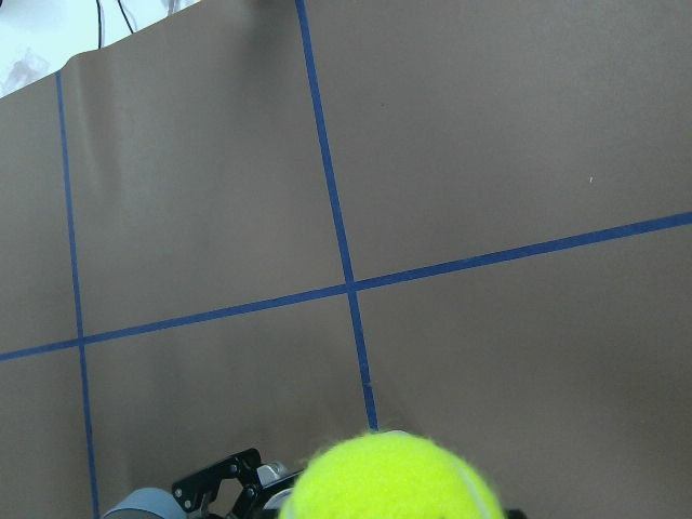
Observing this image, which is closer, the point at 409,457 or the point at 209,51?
the point at 409,457

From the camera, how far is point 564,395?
17.72 inches

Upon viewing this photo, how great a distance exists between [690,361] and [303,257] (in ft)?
1.233

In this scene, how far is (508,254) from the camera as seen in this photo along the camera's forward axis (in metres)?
0.477

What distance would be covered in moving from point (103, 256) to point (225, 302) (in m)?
0.208

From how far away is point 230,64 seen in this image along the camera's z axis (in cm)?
61.6

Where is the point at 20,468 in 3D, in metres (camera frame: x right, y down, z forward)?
(-0.463, 0.300, 0.705)

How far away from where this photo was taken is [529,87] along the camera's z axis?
481 mm

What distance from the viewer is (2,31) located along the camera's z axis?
3.109 feet

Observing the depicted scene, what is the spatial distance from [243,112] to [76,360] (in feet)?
1.329

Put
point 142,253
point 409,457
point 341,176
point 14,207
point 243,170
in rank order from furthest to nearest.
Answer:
point 14,207 → point 142,253 → point 243,170 → point 341,176 → point 409,457

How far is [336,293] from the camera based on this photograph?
21.31 inches

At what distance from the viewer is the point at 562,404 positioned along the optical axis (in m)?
0.450

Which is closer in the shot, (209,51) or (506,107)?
(506,107)

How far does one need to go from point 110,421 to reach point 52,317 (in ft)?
0.576

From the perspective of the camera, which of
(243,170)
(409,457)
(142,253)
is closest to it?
(409,457)

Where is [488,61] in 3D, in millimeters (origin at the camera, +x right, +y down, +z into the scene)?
(142, -197, 498)

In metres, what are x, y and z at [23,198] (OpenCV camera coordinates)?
(-0.481, -0.089, 0.742)

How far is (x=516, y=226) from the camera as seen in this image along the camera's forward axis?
47.6 cm

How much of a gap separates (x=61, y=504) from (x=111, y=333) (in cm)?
24.6

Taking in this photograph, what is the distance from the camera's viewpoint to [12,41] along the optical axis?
93.4 centimetres

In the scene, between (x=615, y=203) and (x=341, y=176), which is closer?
(x=615, y=203)

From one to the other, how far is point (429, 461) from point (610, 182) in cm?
39.0
